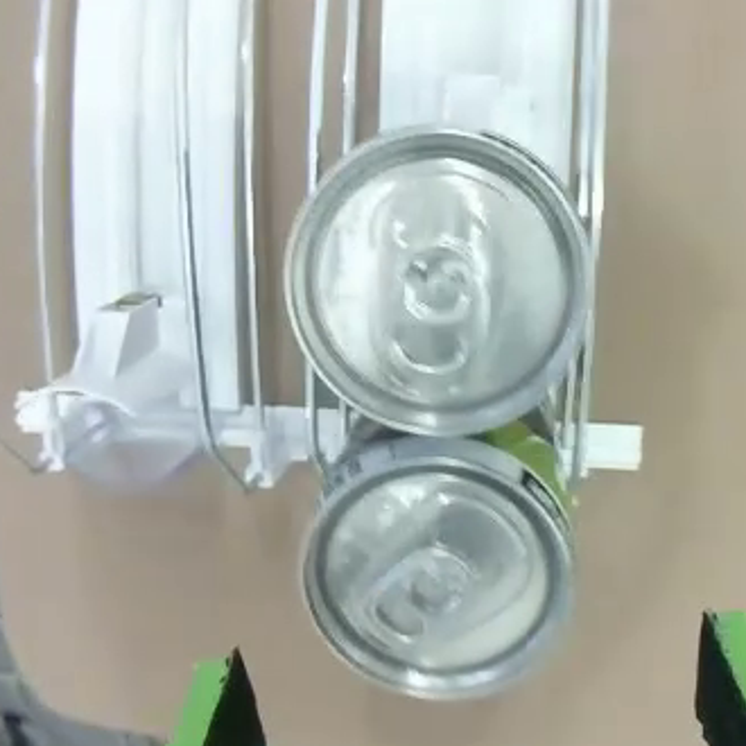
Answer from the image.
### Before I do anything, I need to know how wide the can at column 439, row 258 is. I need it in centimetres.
5.5

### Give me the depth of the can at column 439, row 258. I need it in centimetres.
14.2

